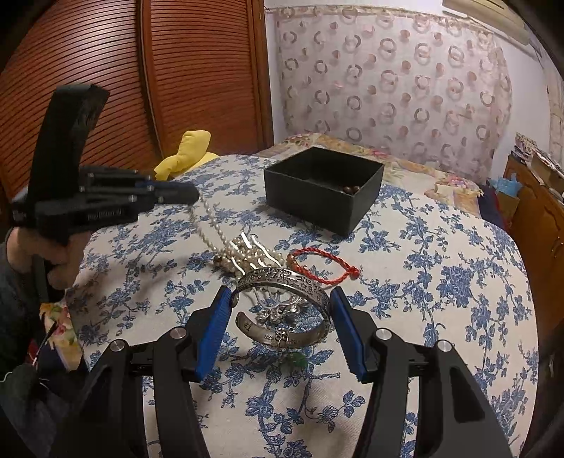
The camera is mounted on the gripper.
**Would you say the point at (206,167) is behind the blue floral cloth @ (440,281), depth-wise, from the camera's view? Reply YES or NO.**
YES

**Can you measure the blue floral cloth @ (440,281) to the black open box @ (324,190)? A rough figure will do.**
It comes to 17 centimeters.

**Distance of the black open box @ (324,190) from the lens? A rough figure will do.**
Its depth is about 23 centimeters.

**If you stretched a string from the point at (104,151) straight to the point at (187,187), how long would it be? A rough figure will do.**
The distance is about 77 centimeters.

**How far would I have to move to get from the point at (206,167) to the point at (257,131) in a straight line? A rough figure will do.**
roughly 98 centimeters

